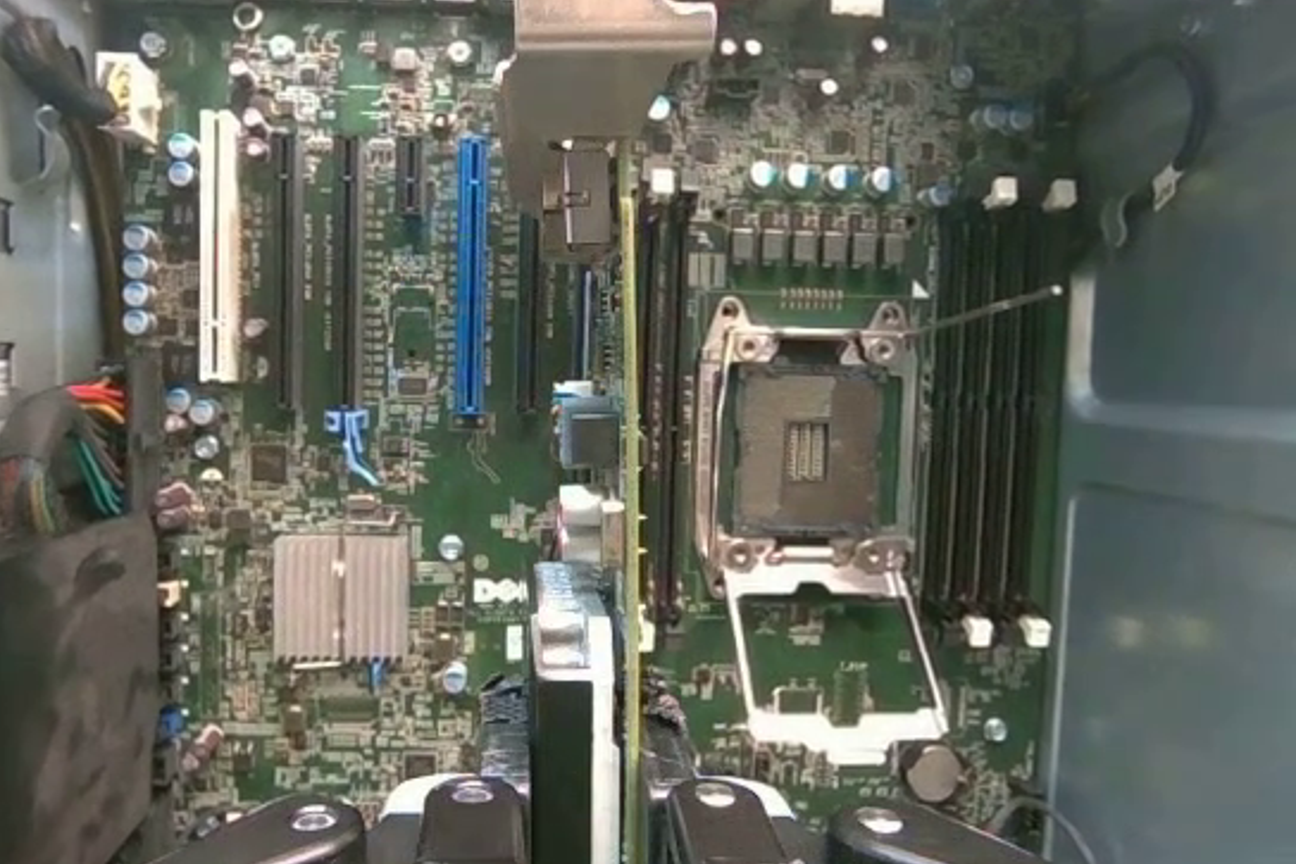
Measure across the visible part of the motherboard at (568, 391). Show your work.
Real span ≈ 30.3 cm
Opposite edges: (167, 391), (1056, 391)
Span in pixels = 1056 - 167 = 889 px
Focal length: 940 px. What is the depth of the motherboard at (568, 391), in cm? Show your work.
Distance from the camera = focal length * real span / span in pixels = 940 * 30.3 / 889 = 32.0 cm
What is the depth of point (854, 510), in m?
0.32
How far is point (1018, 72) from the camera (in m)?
0.32
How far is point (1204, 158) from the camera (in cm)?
26.6
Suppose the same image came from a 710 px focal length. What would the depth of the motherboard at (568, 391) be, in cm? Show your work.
Distance from the camera = focal length * real span / span in pixels = 710 * 30.3 / 889 = 24.2 cm
